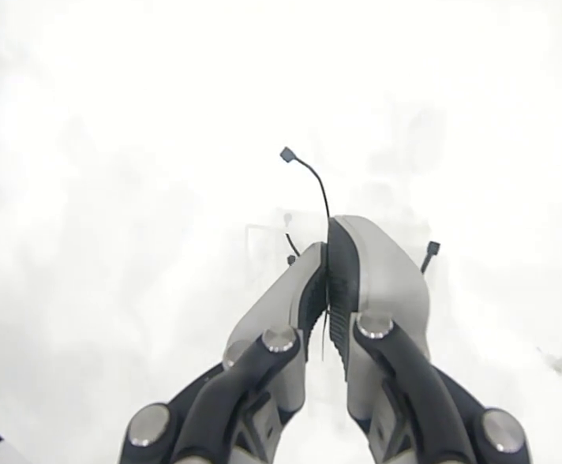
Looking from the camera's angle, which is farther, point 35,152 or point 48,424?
point 48,424

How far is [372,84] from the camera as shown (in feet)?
0.575

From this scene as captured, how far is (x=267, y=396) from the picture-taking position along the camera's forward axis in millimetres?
80

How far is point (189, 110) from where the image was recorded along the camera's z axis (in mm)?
220

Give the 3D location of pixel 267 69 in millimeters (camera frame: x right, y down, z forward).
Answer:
(-6, -89, 196)

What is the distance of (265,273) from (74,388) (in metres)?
0.220

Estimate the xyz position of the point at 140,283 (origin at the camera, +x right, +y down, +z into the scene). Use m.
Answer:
(-0.099, 0.038, 0.268)

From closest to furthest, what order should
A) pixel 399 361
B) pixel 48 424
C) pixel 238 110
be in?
pixel 399 361
pixel 238 110
pixel 48 424

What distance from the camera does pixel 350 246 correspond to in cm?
10.5

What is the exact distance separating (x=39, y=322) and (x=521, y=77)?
381mm

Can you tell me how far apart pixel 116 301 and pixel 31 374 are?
0.135m

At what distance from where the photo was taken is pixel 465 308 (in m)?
0.180

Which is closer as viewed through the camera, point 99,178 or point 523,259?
point 523,259

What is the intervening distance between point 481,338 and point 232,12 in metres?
0.224

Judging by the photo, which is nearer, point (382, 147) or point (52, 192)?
point (382, 147)

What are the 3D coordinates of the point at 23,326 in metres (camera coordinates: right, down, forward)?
(-0.214, 0.080, 0.328)

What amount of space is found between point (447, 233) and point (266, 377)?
0.452 feet

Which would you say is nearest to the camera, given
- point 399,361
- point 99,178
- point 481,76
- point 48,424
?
point 399,361

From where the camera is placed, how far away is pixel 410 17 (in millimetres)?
162

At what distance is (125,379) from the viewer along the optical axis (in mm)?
296

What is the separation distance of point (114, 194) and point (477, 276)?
0.778 feet

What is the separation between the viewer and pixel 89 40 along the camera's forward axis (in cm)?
23.6

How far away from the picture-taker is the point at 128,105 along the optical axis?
0.236 m
